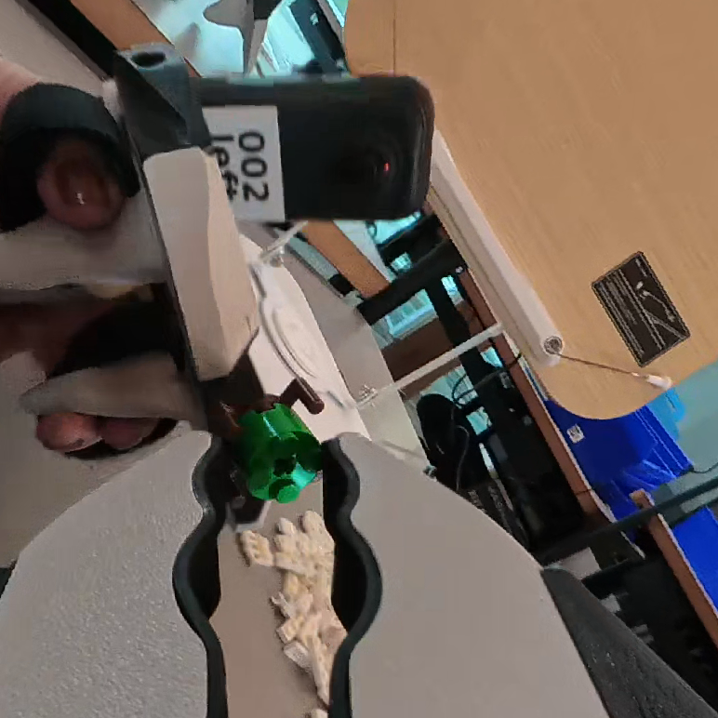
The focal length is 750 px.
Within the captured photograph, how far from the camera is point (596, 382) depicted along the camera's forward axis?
0.55 metres

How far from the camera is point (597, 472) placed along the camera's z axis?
1.90m

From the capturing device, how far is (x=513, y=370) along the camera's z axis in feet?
6.65

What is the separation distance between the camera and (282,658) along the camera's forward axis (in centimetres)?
33.1

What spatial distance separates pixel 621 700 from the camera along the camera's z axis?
75 mm

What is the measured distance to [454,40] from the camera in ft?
1.74
